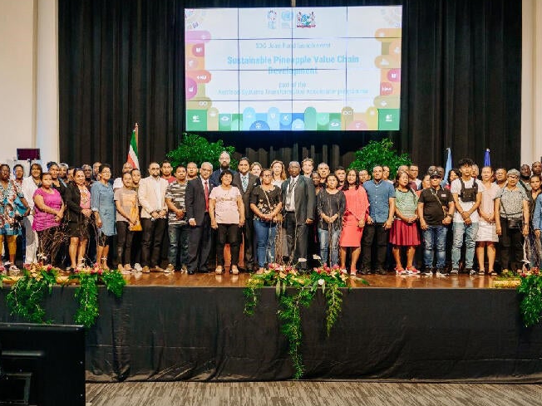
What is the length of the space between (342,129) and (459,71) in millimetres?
2616

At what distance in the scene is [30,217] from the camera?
777 cm

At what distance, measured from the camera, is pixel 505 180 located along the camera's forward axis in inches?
270

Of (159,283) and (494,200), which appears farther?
(494,200)

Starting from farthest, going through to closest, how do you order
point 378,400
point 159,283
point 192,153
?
point 192,153 > point 159,283 > point 378,400

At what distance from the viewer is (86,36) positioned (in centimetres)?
1025

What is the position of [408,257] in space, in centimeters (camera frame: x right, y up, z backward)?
(172, -69, -666)

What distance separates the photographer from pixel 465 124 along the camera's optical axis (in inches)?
388

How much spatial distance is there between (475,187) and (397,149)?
3570 millimetres

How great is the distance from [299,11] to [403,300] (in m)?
6.52

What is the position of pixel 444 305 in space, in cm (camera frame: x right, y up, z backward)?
(143, -84, -437)

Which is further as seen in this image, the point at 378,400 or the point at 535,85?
the point at 535,85

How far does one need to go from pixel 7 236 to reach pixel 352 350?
15.8 feet

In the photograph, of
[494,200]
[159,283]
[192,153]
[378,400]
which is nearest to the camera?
[378,400]

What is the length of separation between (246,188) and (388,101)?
3.77 m

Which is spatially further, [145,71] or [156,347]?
[145,71]

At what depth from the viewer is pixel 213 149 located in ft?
28.8

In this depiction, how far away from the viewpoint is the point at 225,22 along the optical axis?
31.0ft

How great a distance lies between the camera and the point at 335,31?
9.29 metres

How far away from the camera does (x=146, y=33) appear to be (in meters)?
10.2

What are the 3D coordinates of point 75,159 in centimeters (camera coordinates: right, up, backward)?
(-367, 81, -1020)

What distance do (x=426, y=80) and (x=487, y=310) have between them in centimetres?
657

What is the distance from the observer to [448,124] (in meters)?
9.84
